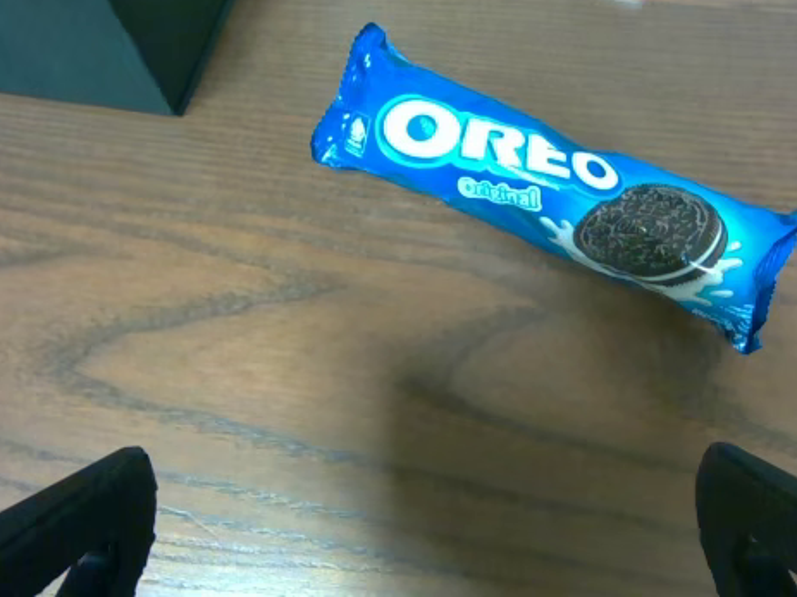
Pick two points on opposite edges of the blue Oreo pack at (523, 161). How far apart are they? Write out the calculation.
Actual span ≈ 17.0 cm
Edge pixels: (341, 81), (776, 274)
Apparent span = √((776 − 341)² + (274 − 81)²) = 476 px
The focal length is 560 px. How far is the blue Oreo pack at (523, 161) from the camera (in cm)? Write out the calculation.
Distance from the camera = focal length × actual span ÷ apparent span = 560 × 17.0 ÷ 476 = 20.0 cm
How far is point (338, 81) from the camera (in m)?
0.263
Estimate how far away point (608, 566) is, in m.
0.182
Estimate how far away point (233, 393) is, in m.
0.205
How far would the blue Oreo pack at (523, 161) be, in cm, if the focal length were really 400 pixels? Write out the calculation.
Distance from the camera = focal length × actual span ÷ apparent span = 400 × 17.0 ÷ 476 = 14.3 cm
